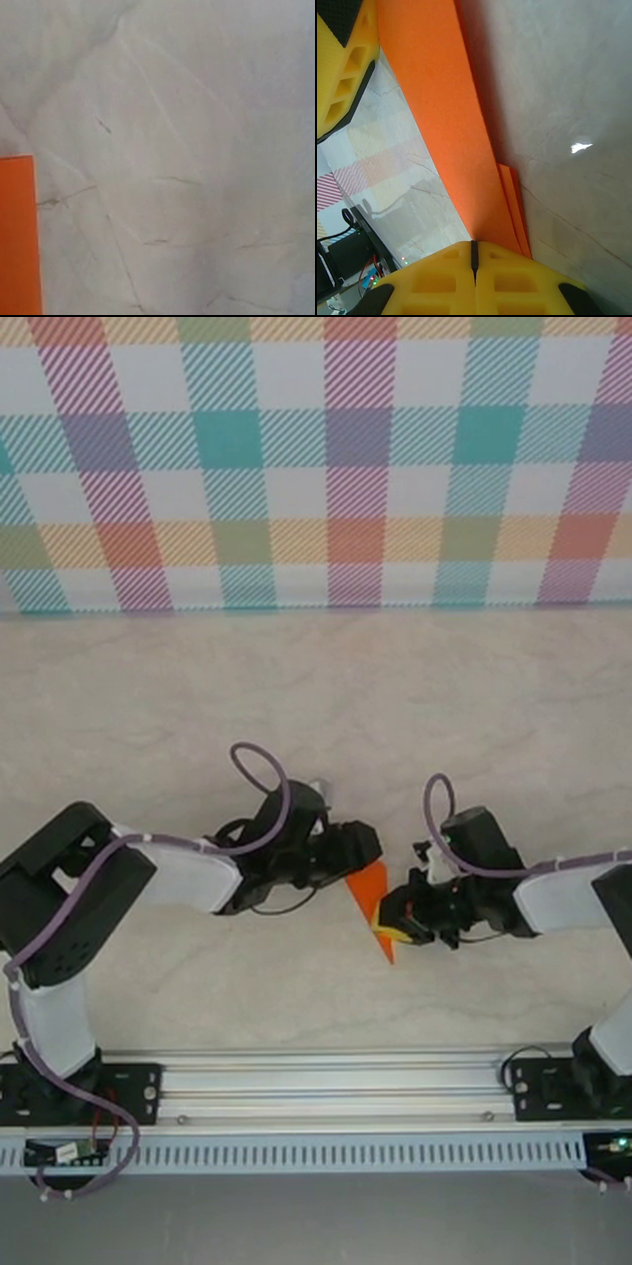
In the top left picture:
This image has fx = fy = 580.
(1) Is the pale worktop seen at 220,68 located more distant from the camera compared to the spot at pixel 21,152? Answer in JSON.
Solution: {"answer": true}
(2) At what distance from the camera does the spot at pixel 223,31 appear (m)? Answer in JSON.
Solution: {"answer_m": 0.179}
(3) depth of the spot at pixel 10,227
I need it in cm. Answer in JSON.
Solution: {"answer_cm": 10.6}
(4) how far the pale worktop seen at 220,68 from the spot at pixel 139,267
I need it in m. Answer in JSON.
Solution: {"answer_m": 0.067}
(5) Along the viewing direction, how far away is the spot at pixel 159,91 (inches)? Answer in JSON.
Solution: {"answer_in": 5.9}
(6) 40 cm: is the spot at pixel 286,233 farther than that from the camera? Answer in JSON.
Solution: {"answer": false}
